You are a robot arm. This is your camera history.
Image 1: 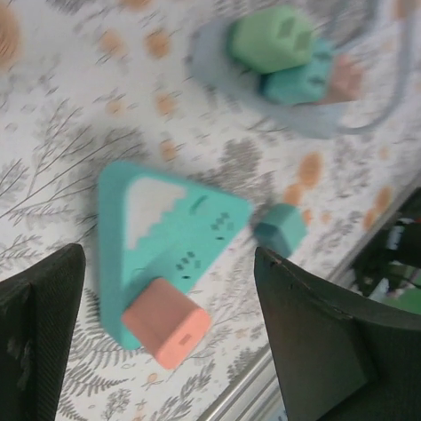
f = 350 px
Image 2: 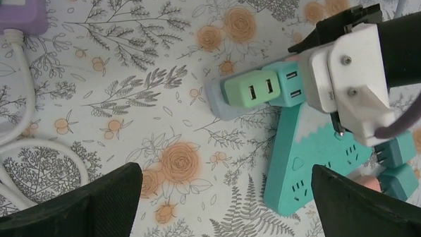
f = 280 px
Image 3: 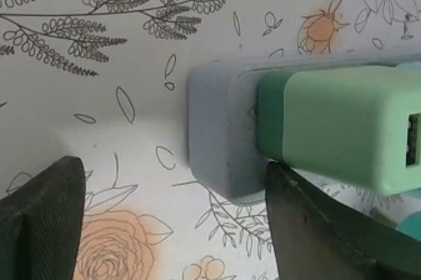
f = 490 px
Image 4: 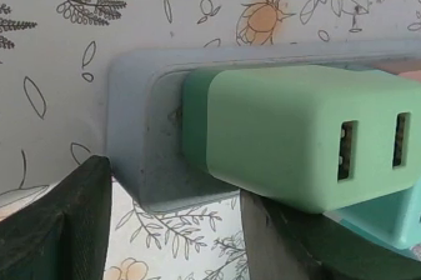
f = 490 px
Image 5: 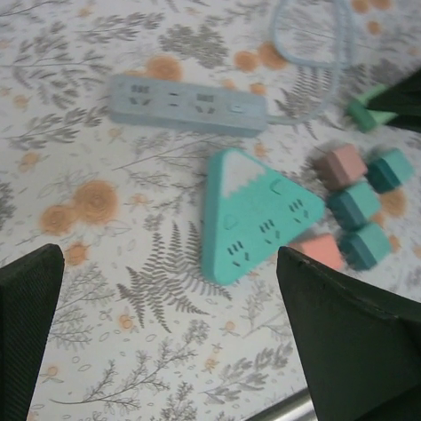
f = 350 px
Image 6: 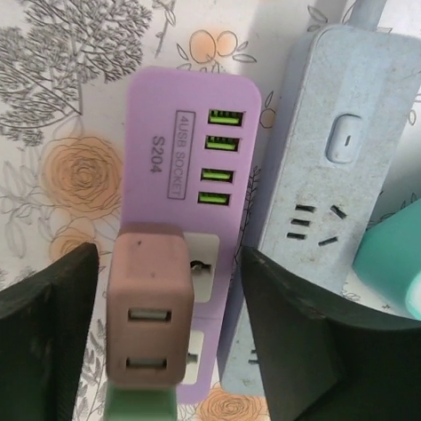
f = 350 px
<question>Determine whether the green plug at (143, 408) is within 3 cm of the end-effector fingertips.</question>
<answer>nope</answer>
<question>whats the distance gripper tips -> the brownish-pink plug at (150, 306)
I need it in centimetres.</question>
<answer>5.1 cm</answer>
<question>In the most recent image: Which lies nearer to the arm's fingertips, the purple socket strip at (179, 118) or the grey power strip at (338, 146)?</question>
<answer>the purple socket strip</answer>
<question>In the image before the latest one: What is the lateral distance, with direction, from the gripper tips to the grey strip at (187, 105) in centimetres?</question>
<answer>right 1.8 cm</answer>
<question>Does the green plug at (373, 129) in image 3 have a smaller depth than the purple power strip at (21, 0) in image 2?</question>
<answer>yep</answer>
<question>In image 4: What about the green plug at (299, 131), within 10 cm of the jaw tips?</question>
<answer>yep</answer>
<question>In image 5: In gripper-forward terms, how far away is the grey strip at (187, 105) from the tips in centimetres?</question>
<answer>23.7 cm</answer>
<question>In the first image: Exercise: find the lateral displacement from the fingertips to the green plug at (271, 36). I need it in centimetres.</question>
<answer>right 6.4 cm</answer>
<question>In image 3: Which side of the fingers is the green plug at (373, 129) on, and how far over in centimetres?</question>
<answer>right 4.5 cm</answer>
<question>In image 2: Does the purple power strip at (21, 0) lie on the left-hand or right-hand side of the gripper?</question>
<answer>left</answer>
